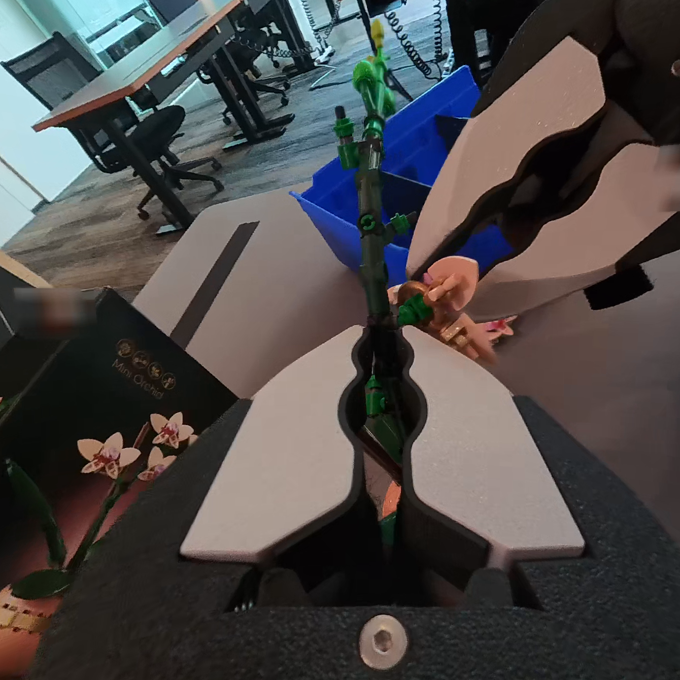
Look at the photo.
Could you check if the spot at (176, 5) is closer to the camera than 60 inches? Answer yes or no. no
Could you check if the spot at (174, 64) is closer to the camera than 200 inches? Answer yes or no. yes
Could you check if the spot at (623, 108) is closer to the camera than 3 inches? Answer yes or no. no
Could you check if the spot at (401, 202) is closer to the camera than 10 inches? Answer yes or no. no
